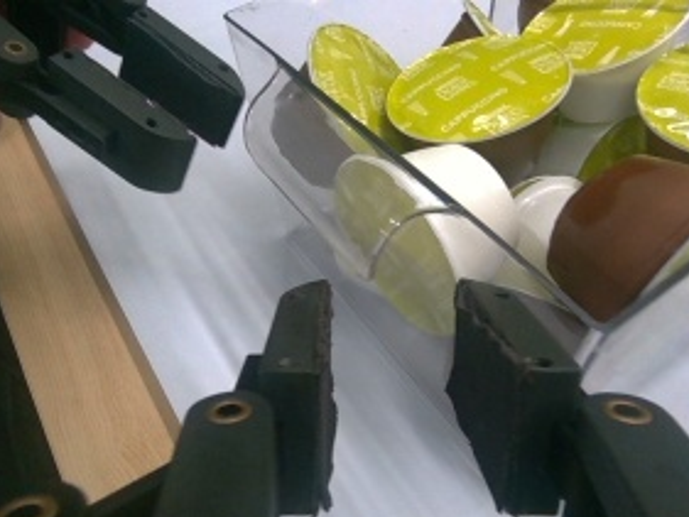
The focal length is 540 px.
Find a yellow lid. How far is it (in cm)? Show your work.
Location: (486, 84)
Opposite edges: (387, 107), (570, 71)
Apparent span = sqrt((570 - 387)^2 + (107 - 71)^2) = 187 px
Actual span ≈ 5.2 cm
Distance from the camera = focal length * actual span / apparent span = 540 * 5.2 / 187 = 15.0 cm
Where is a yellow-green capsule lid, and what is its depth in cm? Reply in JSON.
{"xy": [601, 30], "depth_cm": 17.3}
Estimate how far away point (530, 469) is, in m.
0.077
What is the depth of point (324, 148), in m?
0.136
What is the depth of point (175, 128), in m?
0.141
